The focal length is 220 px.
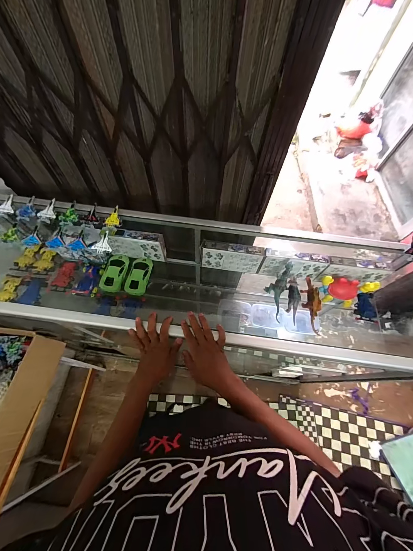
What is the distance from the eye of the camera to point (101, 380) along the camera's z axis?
59.20 inches

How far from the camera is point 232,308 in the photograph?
4.282ft

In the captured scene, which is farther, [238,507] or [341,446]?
[341,446]

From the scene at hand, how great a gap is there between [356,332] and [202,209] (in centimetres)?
158.7

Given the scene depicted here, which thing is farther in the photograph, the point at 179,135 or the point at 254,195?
the point at 254,195

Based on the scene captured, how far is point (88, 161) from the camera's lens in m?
0.862

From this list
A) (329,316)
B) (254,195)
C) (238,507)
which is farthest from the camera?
(329,316)

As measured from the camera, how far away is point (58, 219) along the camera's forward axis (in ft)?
2.318

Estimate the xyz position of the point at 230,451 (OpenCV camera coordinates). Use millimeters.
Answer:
(29, 215, 272)

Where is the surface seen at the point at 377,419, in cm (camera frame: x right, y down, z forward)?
(113.0, 95.0, 146.9)

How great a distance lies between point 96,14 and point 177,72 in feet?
0.780

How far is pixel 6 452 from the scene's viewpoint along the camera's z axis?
2.355 ft

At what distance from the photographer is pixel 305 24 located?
47.2 centimetres

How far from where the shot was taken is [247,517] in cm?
19.3

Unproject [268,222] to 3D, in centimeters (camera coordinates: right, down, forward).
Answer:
(67.4, -57.7, 242.2)

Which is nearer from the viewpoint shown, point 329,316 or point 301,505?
point 301,505

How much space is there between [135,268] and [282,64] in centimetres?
75.9

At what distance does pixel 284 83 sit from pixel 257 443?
29.80 inches

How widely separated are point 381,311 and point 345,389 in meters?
0.816

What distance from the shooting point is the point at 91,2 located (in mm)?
536

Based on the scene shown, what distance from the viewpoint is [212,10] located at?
1.784ft

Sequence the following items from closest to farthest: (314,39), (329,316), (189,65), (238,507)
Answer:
(238,507) → (314,39) → (189,65) → (329,316)

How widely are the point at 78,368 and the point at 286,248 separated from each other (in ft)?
6.271
